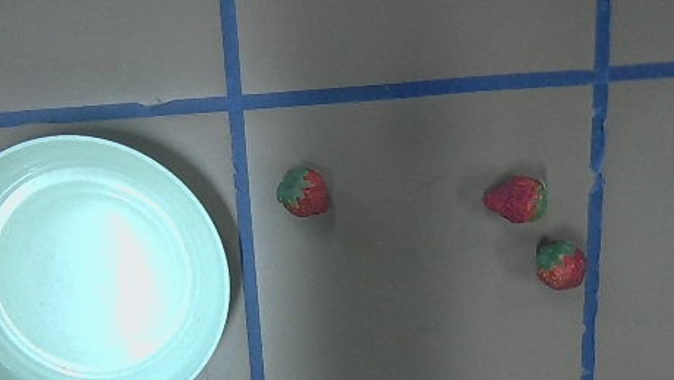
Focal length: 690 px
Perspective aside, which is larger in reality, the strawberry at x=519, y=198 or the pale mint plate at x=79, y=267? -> The pale mint plate
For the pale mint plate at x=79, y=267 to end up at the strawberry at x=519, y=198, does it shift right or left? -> Right
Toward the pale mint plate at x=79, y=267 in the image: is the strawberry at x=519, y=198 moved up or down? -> Down
